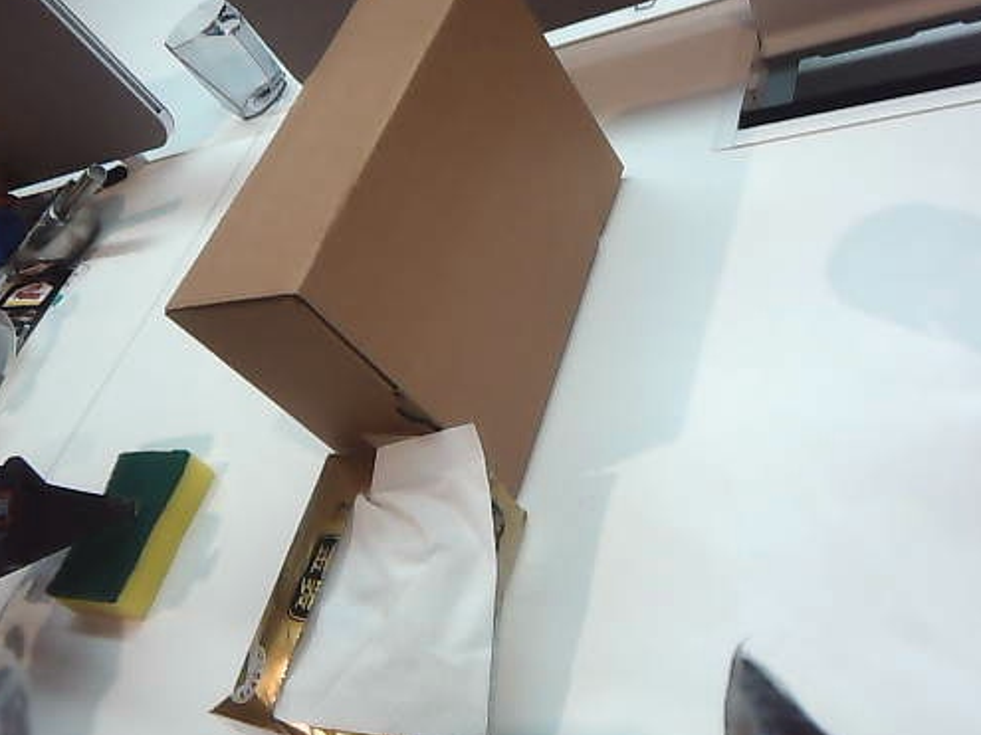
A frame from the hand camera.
Prompt: Can you tell how far the tissue pack at <393, 619> is from the camera?
Response: I'd say 379 mm.

